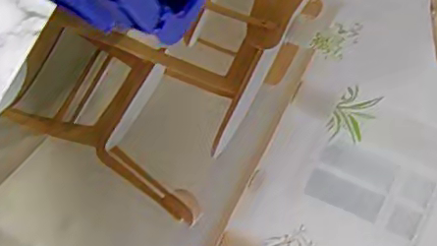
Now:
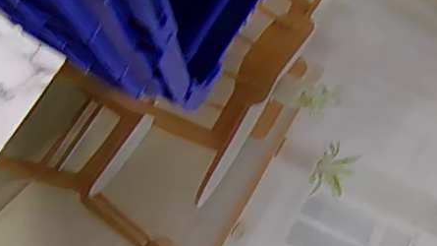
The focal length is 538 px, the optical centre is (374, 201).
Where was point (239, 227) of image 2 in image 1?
[257, 178]
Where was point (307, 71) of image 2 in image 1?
[323, 10]
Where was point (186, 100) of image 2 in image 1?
[159, 30]
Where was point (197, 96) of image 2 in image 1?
[174, 27]
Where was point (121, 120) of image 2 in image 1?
[132, 70]
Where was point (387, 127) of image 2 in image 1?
[409, 67]
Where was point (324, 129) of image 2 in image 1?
[342, 71]
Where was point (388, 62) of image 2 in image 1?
out of view
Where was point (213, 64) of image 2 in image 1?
out of view
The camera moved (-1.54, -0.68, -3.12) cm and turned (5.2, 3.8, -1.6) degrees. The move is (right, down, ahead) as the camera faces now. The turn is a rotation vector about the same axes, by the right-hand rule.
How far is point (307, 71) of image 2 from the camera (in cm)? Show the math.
Same point in image 1: (323, 10)
Lens distortion: small
Corrected for the turn = (323, 10) rotated by (-5.2, -3.8, 1.6) degrees = (293, 60)
Shift in x = 293 - 307 = -14 px
Pixels from centre = 293 - 374 = -81 px
Depth = (focal length × move right - pixels from centre × move ahead) / shift = (538 × (-1.54) - (-81) × (-3.12)) / (-14) = (-828.52 - 252.72) / (-14) = -1081.24 / (-14) = 77.2 cm
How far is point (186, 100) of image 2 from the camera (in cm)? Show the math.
Same point in image 1: (159, 30)
Lens distortion: small
Corrected for the turn = (159, 30) rotated by (-5.2, -3.8, 1.6) degrees = (127, 72)
Shift in x = 127 - 186 = -59 px
Pixels from centre = 127 - 374 = -247 px
Depth = (focal length × move right - pixels from centre × move ahead) / shift = (538 × (-1.54) - (-247) × (-3.12)) / (-59) = (-828.52 - 770.64) / (-59) = -1599.16 / (-59) = 27.1 cm
